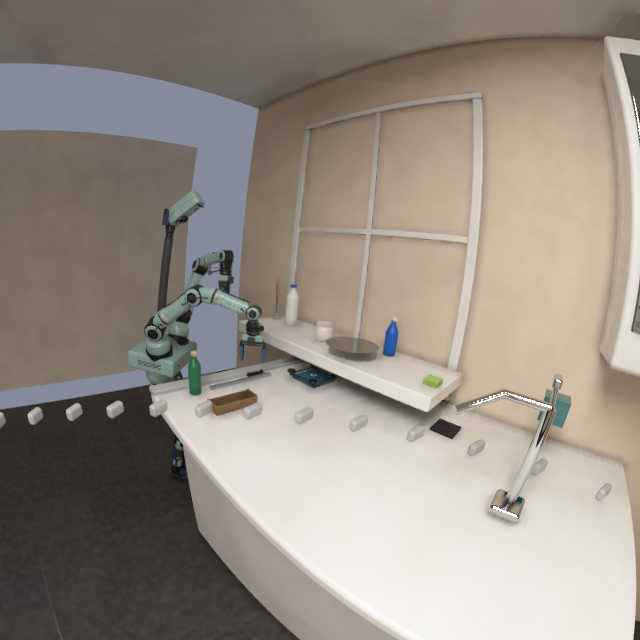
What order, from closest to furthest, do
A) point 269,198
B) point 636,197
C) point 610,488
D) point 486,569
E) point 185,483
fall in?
point 486,569, point 636,197, point 610,488, point 185,483, point 269,198

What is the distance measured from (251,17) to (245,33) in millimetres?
149

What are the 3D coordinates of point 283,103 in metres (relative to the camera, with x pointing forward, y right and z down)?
(1.869, -0.270, -1.600)

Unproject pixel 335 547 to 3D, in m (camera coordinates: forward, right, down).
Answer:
(0.535, 0.033, 0.490)

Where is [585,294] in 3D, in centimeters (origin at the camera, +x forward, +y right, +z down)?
(83.9, 98.7, -9.5)

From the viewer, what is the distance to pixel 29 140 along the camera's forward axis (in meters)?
1.676

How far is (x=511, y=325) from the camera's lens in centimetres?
106.6

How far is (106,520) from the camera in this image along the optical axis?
118.8 cm

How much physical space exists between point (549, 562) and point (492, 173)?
4.412ft

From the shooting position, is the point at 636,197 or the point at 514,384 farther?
the point at 514,384

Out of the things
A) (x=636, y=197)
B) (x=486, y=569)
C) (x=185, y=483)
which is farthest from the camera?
(x=185, y=483)

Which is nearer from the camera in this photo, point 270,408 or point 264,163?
point 270,408

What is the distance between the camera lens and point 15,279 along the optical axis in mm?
1967

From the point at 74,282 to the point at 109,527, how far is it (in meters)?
2.472

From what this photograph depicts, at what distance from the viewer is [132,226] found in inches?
111.18

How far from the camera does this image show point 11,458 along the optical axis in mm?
1267

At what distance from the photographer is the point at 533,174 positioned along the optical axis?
915mm

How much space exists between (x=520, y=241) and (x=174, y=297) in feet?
11.451

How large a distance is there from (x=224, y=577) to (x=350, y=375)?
3.905 feet

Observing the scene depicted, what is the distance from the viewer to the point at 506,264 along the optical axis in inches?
41.62

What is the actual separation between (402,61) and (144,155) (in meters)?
2.843

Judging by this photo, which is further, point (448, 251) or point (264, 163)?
point (264, 163)

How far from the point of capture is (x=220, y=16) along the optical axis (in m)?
0.911
